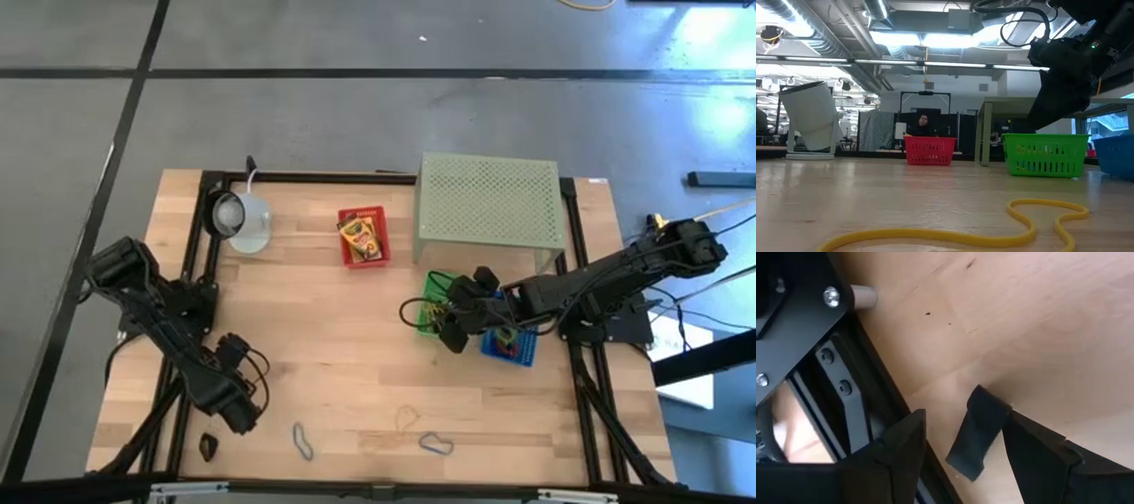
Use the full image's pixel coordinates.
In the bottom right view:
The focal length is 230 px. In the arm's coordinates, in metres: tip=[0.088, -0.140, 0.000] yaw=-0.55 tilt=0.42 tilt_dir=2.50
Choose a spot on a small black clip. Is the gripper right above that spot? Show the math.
Small black clip: pixel (979, 430)
Where the gripper would land: (965, 417)
Gap right in the image: about 0.007 m
Gap up in the image: about -0.006 m
Image right, in the arm's axes = (cos(yaw), sin(yaw)) = (cos(-0.55), sin(-0.55)) = (0.853, -0.523)
Image up, in the arm's axes = (-sin(yaw), cos(yaw)) = (0.523, 0.853)
Move = gap right * image right + gap up * image up = 0.007 * (0.853, -0.523) + (-0.006) * (0.523, 0.853) = (0.003, -0.009) m
Target = tip + move = (0.088, -0.140) + (0.003, -0.009) = (0.091, -0.149) m
Distance to move = sqrt(0.003^2 + (-0.009)^2) = 0.009 m
Lined up (within 0.02 m)? 0.009 < 0.02, so yes
